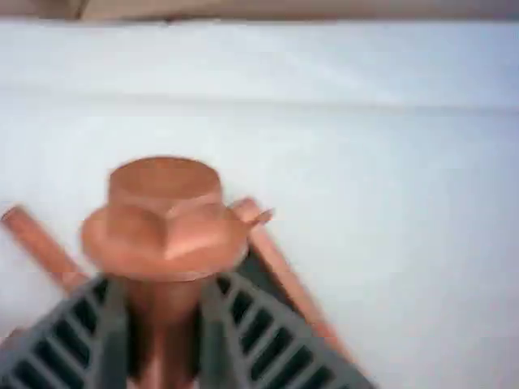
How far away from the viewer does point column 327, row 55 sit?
0.240 meters, roughly.
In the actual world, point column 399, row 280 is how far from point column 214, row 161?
Roughly 0.154 meters in a straight line.
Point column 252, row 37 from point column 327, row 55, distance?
I'd say 0.052 meters.
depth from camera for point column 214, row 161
Roughly 0.267 meters from the viewpoint.
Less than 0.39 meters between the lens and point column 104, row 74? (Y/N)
Y
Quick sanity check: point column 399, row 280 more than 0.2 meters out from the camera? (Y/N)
Y
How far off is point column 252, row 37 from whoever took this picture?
About 0.247 meters.
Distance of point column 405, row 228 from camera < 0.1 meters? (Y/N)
N
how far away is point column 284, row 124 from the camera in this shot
0.253 meters, roughly.
